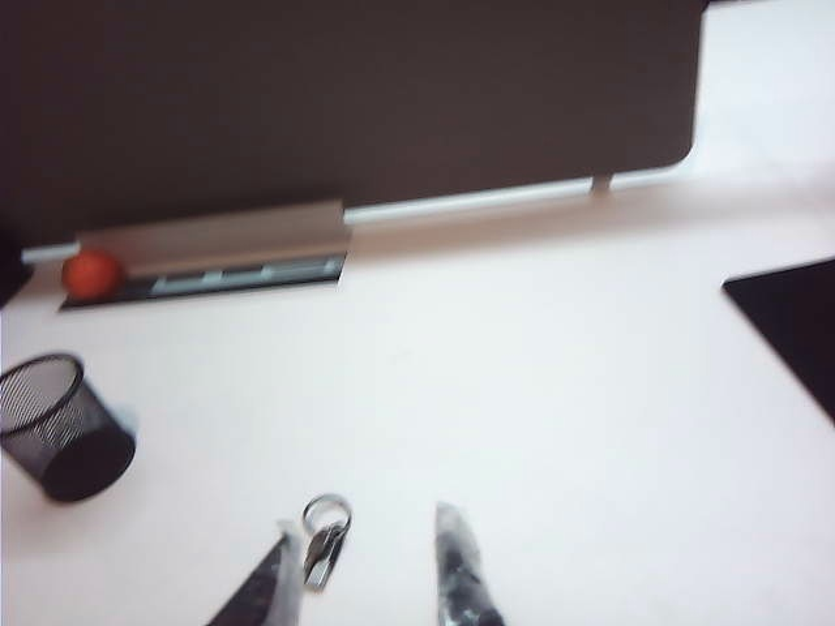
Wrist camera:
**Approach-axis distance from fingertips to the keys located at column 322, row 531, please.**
8.8 in.

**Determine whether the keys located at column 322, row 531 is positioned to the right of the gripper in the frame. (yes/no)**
No.

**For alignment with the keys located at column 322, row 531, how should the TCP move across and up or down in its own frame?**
2.8 in to the left; 11.2 in down.

